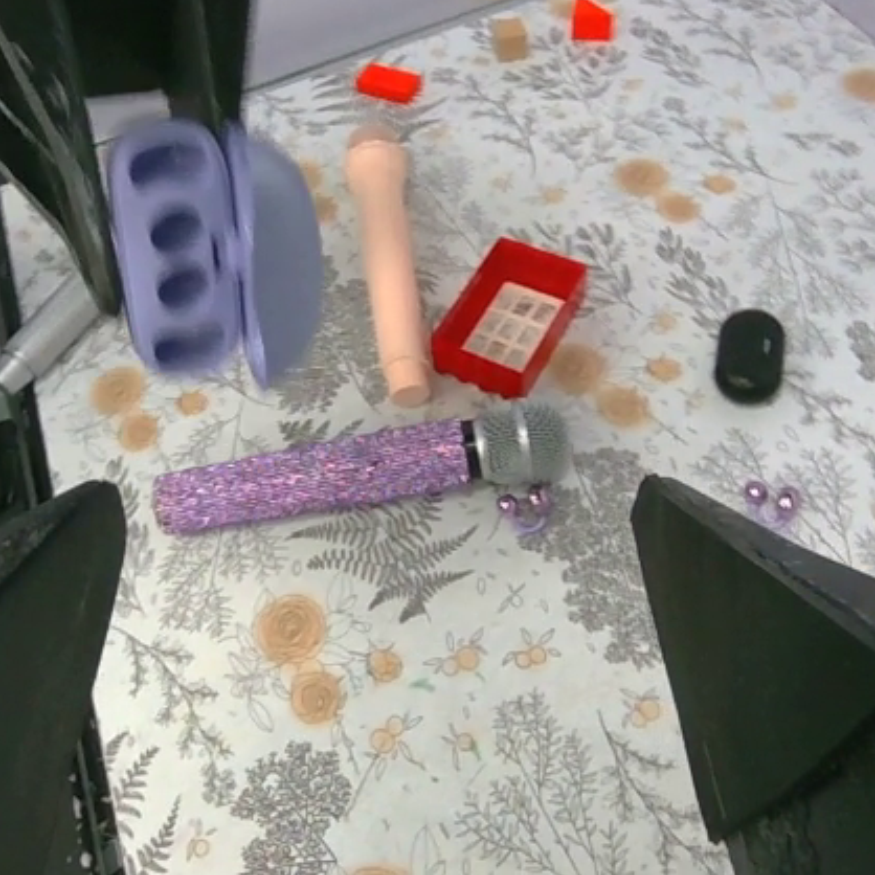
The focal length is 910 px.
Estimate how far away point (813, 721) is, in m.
0.088
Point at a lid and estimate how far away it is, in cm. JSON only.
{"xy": [273, 199], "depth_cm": 20.4}
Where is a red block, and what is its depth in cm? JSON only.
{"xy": [384, 82], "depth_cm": 75.0}
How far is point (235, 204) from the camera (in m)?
0.204
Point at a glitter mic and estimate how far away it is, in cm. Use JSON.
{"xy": [507, 449], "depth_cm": 50.0}
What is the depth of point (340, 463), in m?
0.512
